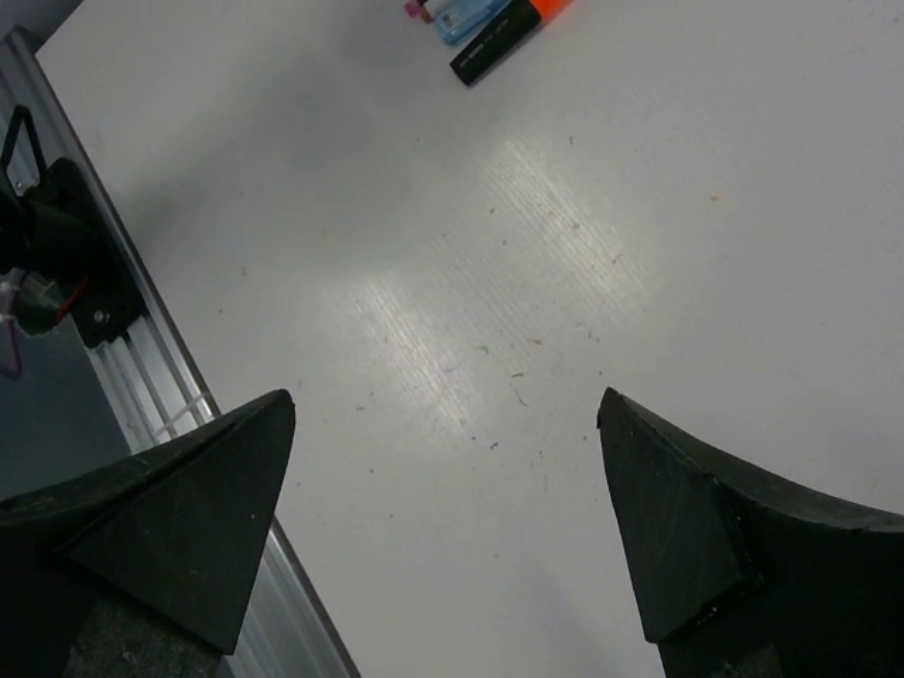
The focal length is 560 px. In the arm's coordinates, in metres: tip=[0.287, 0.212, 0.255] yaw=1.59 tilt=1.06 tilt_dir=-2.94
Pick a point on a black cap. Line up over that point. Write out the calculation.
Black cap: pixel (485, 43)
Spot straight below the gripper: (568, 416)
Gap right in the image ~ -0.051 m
Gap up in the image ~ 0.279 m
Image right, in the arm's axes = (cos(yaw), sin(yaw)) = (cos(1.59), sin(1.59)) = (-0.019, 1.000)
Image up, in the arm's axes = (-sin(yaw), cos(yaw)) = (-1.000, -0.019)
Move = gap right * image right + gap up * image up = -0.051 * (-0.019, 1.000) + 0.279 * (-1.000, -0.019) = (-0.278, -0.056) m
New position = tip + move = (0.287, 0.212) + (-0.278, -0.056) = (0.009, 0.156) m
Length of the move = sqrt((-0.278)**2 + (-0.056)**2) = 0.284 m
Already lined up (within 0.02 m)? 0.284 >= 0.02, so no
